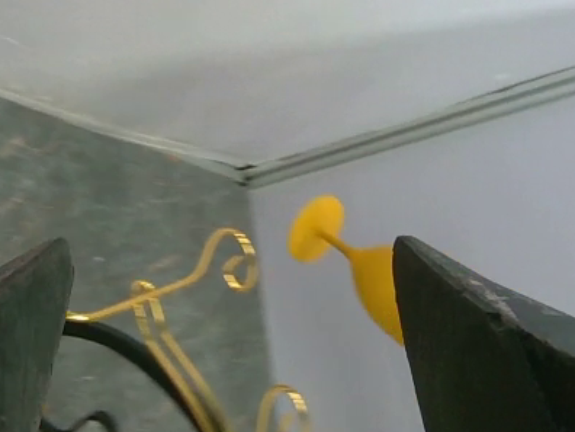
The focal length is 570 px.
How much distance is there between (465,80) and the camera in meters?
0.78

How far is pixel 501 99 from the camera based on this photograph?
33.44 inches

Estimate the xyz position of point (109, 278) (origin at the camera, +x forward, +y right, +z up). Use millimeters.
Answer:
(656, -209, -73)

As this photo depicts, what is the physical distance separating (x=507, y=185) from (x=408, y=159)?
15.3 cm

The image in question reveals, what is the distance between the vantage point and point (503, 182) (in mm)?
860

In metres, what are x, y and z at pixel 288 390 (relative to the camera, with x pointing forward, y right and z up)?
(0.975, -0.001, -0.290)

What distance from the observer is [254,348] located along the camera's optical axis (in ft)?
2.98

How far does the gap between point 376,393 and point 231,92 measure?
522 mm

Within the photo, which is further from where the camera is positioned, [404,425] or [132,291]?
[404,425]

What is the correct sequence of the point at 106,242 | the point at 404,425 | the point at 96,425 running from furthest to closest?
the point at 404,425 → the point at 106,242 → the point at 96,425

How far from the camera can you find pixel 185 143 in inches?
32.19

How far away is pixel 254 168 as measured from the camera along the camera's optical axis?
3.345 ft

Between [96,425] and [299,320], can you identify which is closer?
[96,425]

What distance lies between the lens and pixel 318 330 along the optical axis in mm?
965

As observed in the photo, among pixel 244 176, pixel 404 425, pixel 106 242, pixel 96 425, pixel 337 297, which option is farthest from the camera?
pixel 244 176

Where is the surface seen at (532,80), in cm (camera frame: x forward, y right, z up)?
(82.2, 34.7, 19.3)

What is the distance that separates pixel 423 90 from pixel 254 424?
53.8 cm

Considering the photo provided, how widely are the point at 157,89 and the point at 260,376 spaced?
1.610ft

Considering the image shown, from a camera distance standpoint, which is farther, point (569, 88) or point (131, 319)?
point (569, 88)

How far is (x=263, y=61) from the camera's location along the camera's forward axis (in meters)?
0.61

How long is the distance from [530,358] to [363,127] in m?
0.83

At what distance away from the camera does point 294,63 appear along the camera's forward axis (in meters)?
0.62

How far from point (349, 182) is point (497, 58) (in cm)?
33.2
